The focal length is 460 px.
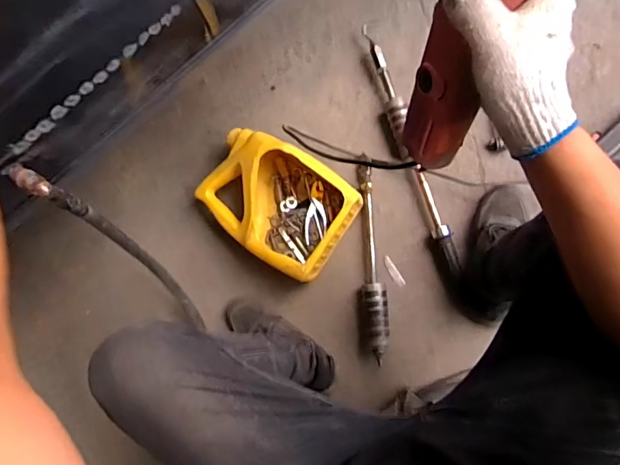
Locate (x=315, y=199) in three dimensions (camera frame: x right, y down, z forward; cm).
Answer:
(1.2, -6.6, 91.5)

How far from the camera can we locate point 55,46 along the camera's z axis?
1.499 ft

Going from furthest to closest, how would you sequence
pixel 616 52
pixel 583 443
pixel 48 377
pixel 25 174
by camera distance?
pixel 48 377
pixel 616 52
pixel 25 174
pixel 583 443

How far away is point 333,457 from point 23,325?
0.748 metres

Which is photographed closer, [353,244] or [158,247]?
[353,244]

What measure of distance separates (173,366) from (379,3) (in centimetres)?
81.0

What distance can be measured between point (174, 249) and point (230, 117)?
306 millimetres

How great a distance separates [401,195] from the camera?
2.911ft

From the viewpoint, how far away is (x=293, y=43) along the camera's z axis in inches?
38.15

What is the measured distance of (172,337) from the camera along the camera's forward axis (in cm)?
52.1

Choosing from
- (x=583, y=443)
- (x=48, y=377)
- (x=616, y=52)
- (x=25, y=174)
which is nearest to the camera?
(x=583, y=443)

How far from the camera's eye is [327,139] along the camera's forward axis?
3.103 feet

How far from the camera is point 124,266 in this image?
1036 millimetres

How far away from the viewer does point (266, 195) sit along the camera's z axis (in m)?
0.936

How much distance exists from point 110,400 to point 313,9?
0.840 metres

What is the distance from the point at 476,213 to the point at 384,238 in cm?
18.1

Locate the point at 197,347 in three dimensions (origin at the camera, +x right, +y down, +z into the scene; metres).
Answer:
(-0.126, 0.131, 0.527)

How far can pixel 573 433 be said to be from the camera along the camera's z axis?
43.8 cm

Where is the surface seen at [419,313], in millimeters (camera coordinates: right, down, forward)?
(214, 158, 875)

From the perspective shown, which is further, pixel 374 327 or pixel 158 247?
pixel 158 247

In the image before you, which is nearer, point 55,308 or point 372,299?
point 372,299

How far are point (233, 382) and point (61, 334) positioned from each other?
641 mm

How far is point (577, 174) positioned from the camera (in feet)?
1.050
